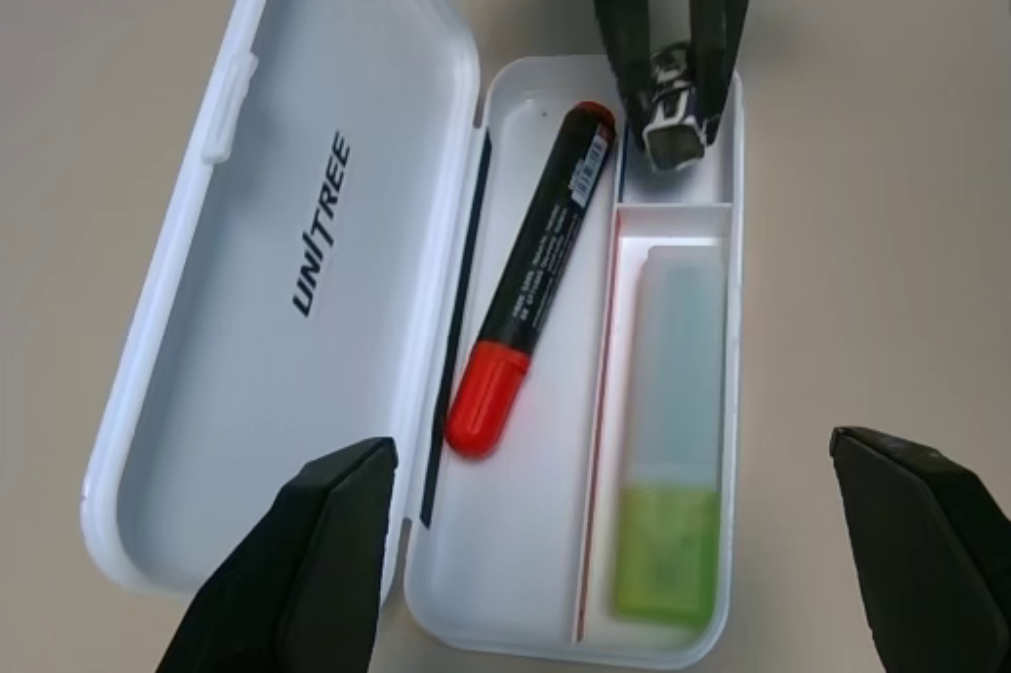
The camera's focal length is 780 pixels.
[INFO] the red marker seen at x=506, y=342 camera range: 226mm
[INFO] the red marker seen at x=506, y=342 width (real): 16mm
